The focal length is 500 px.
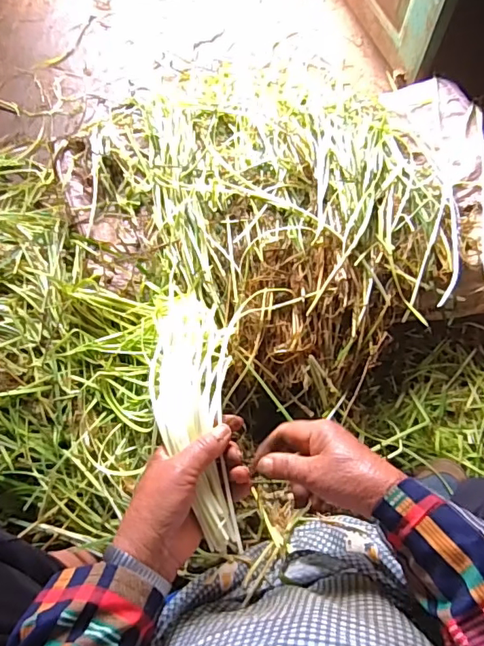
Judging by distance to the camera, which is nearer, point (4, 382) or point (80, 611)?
point (80, 611)

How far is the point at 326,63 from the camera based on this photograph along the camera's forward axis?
111.6cm

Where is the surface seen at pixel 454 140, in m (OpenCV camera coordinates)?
(0.364, -0.313, 0.862)

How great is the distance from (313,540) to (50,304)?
19.07 inches

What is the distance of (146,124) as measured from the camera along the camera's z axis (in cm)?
87.9

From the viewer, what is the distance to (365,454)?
419 millimetres

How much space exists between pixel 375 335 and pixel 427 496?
35.5cm

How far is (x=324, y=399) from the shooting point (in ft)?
2.261

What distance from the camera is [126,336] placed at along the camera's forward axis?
2.391 feet

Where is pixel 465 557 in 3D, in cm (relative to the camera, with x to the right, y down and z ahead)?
(15.8, 16.6, 35.7)

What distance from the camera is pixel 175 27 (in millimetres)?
1169

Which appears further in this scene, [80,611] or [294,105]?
[294,105]

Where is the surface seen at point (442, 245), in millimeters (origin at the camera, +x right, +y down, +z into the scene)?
(303, -117, 761)

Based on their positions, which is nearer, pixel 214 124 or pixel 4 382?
pixel 4 382

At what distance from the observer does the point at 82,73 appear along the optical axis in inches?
43.68

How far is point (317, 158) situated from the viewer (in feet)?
2.528

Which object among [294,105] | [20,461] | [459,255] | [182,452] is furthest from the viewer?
[294,105]

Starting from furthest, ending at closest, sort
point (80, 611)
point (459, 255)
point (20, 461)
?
1. point (459, 255)
2. point (20, 461)
3. point (80, 611)

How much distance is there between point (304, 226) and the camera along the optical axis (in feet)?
2.331

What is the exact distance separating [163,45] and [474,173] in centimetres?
74.8

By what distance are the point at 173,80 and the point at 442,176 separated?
1.701 ft

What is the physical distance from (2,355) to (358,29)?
103.4cm

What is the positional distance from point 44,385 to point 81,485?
14.6cm
